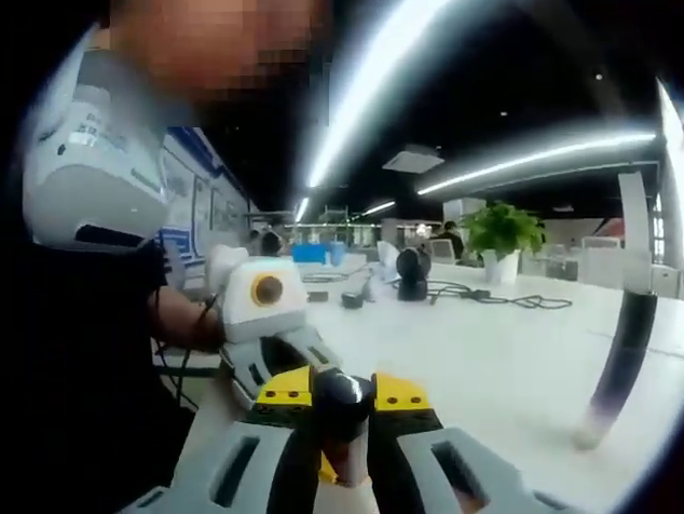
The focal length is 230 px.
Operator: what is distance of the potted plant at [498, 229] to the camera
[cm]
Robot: It's roughly 64.7 cm from the lens.
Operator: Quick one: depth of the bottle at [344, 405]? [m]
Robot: The depth is 0.084 m.
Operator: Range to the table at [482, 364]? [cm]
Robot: Around 22.0 cm.
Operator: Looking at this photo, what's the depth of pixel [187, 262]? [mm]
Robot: About 2095 mm from the camera.
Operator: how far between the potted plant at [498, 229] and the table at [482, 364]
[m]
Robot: Roughly 0.607 m.
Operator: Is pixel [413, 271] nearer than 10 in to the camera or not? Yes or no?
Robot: no
